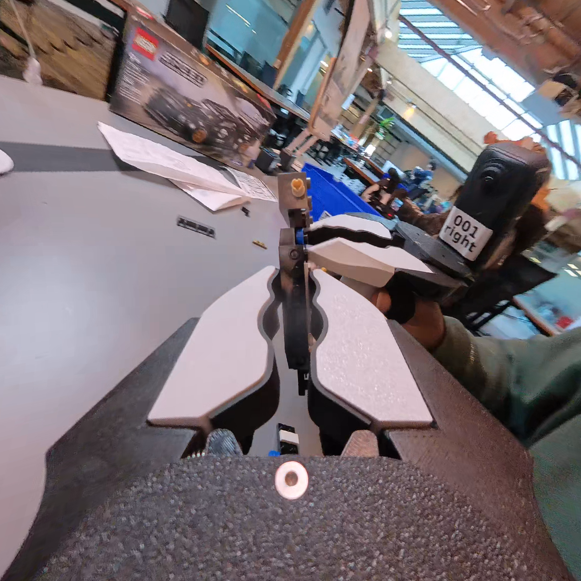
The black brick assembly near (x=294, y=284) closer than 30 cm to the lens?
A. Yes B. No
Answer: A
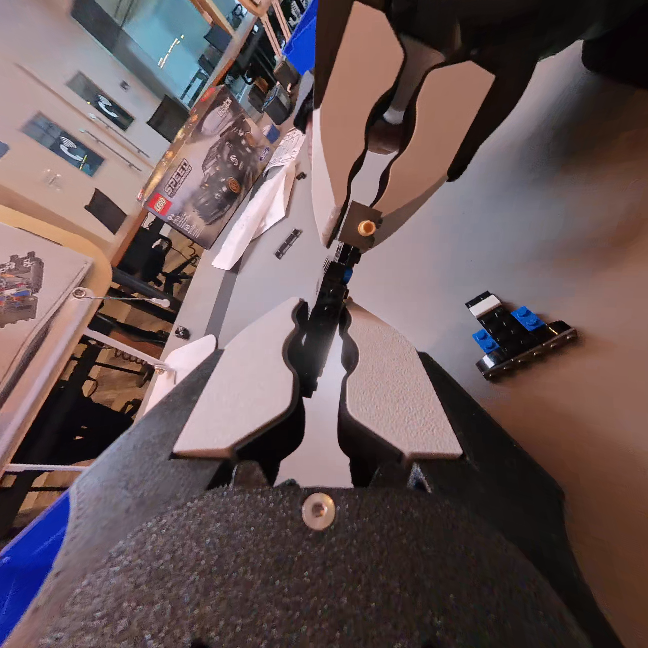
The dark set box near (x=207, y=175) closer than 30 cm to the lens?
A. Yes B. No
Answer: B
